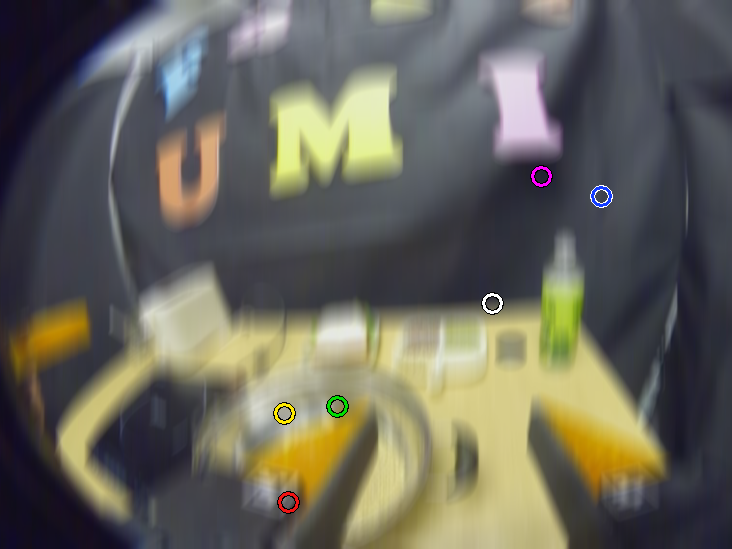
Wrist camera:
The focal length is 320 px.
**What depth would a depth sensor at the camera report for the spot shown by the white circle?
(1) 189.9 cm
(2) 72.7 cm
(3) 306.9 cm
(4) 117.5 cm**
(2)

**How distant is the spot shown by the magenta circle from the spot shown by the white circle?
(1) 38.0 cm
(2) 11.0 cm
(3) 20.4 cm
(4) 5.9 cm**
(1)

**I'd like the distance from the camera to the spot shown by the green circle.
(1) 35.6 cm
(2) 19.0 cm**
(1)

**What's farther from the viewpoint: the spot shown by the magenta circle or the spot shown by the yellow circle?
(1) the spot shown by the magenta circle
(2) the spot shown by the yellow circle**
(1)

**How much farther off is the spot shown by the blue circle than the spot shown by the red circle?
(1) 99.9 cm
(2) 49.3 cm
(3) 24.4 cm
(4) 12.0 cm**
(2)

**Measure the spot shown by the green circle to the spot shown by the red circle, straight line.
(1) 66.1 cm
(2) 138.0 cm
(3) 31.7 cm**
(3)

